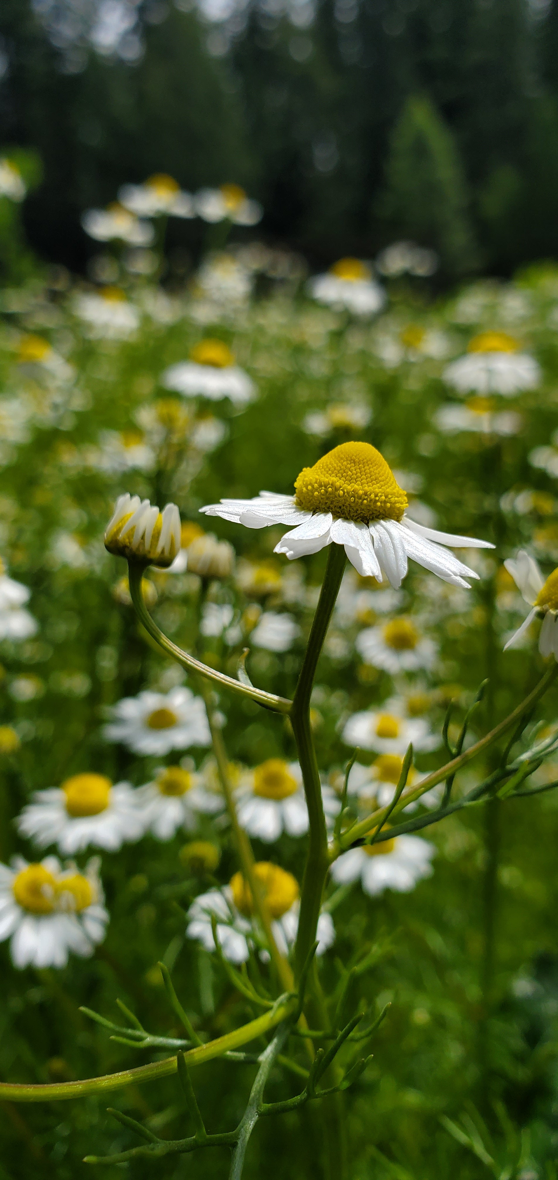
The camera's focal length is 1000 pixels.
The overall length of the blurred white flower seen at column 82, row 814 works out to 2 centimetres.
In this image, the depth of the yellow disc floret seen at column 352, row 485 is roughly 8 centimetres.
